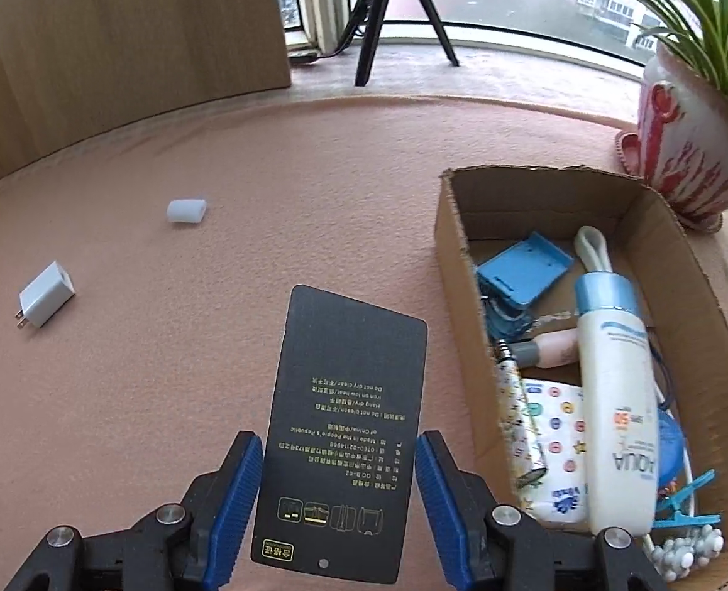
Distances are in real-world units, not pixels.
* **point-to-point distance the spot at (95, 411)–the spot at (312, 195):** 22.7 cm
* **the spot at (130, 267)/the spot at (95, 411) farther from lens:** the spot at (130, 267)
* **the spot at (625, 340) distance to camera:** 16.6 cm
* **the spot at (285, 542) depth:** 10.1 cm
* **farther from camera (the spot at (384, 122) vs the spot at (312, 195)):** the spot at (384, 122)
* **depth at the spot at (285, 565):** 9.8 cm
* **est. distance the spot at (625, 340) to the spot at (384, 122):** 28.6 cm
